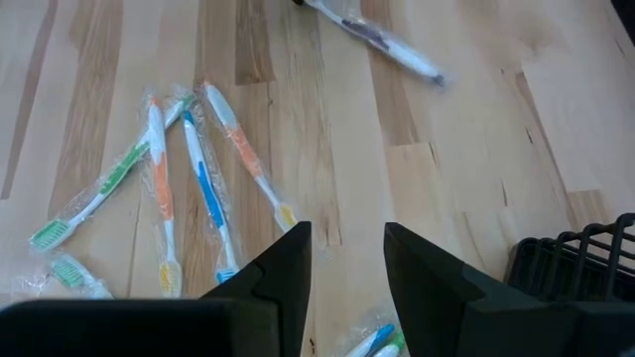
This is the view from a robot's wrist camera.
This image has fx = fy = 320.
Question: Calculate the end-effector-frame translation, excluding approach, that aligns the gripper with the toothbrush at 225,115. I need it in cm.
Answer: left: 9.6 and up: 0.6

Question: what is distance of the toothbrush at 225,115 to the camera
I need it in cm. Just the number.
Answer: 29.7

